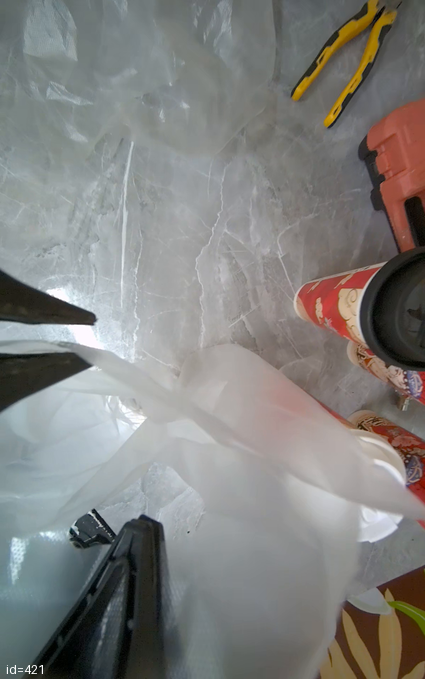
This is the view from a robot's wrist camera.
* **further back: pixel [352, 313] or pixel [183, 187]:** pixel [183, 187]
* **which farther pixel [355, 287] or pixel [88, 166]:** pixel [88, 166]
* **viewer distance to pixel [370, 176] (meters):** 0.30
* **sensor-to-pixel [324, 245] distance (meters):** 0.32
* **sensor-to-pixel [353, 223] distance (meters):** 0.32
